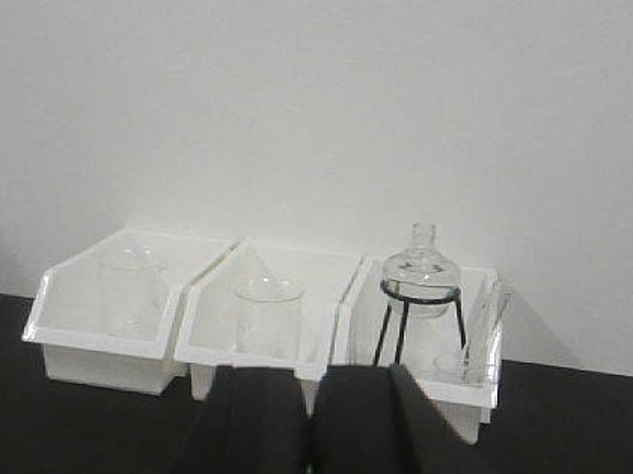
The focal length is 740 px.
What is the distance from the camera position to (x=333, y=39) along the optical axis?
0.845 m

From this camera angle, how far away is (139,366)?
29.76 inches

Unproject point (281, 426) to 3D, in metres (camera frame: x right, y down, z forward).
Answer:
(-0.005, 0.025, 0.100)

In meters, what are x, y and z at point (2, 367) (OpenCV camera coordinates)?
(-0.339, 0.141, 0.809)

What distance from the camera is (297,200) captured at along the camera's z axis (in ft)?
2.968

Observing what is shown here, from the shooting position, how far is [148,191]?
3.084ft

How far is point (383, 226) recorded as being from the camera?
892mm

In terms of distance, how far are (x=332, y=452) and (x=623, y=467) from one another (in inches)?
26.68

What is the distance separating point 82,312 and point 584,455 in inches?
21.09

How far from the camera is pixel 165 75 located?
89.5 centimetres

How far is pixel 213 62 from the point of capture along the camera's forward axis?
0.879m

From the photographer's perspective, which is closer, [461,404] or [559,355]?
[461,404]

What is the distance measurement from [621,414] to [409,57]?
0.442 m

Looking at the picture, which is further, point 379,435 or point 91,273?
point 91,273

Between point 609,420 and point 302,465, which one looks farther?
point 609,420

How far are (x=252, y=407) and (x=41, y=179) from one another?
3.058ft

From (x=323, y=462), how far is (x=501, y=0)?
0.784 meters

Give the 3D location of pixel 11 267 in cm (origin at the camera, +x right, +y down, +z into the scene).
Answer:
(-41.1, 4.1, 100.8)

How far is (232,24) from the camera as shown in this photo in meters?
0.862

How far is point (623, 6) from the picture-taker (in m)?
0.778

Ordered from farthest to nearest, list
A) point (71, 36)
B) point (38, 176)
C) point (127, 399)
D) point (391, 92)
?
point (38, 176)
point (71, 36)
point (391, 92)
point (127, 399)

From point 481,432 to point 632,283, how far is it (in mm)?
267

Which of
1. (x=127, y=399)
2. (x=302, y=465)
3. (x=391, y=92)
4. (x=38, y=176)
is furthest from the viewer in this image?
(x=38, y=176)
